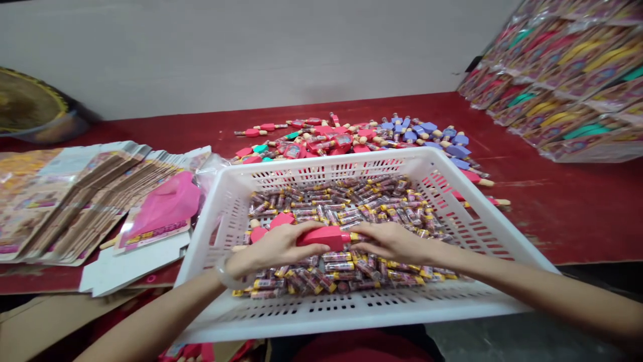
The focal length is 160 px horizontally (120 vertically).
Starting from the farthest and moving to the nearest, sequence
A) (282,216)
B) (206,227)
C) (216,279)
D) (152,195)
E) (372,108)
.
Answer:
(372,108), (152,195), (282,216), (206,227), (216,279)

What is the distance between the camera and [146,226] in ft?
1.639

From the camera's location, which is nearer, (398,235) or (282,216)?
(398,235)

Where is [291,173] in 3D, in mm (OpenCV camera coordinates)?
(-78, -31, 487)

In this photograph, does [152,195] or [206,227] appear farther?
[152,195]

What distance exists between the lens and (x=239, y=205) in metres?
0.484

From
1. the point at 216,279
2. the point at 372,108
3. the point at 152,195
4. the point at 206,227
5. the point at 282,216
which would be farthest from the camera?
the point at 372,108

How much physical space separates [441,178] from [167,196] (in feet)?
2.854

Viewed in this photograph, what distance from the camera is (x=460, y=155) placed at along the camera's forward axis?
0.613m

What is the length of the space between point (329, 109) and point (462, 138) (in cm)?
72.6

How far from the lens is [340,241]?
26.0 centimetres

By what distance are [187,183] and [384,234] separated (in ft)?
1.992

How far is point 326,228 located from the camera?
26.1 cm

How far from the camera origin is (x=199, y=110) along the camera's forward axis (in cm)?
139.4

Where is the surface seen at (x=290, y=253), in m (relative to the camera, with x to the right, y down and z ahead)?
(-0.037, 0.135, 0.225)

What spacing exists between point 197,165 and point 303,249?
27.66 inches

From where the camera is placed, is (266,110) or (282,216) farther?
(266,110)

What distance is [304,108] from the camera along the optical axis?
1038 millimetres

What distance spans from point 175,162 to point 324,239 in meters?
0.814

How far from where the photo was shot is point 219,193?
1.279 feet

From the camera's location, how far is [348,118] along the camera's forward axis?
0.868 metres

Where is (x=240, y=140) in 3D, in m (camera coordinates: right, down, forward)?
(-0.390, -0.277, 0.807)

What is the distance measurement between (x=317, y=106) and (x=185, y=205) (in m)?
1.028
